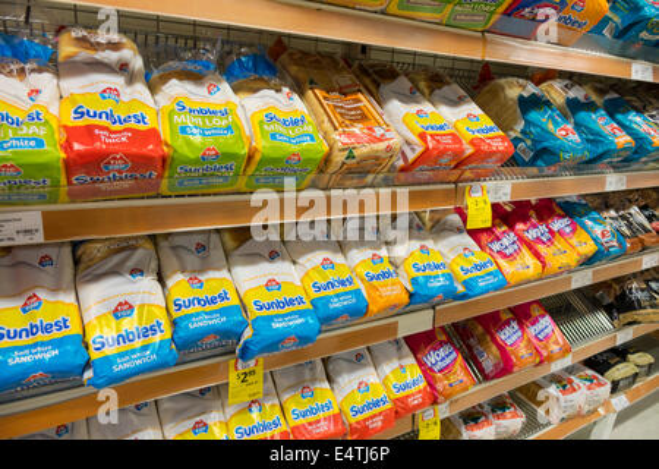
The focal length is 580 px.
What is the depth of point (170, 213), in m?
0.863
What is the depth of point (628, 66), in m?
1.352
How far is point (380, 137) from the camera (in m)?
1.004
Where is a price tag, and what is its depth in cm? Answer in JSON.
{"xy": [245, 381], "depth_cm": 99.6}
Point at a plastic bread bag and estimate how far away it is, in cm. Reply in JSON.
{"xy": [107, 117], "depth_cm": 82.1}
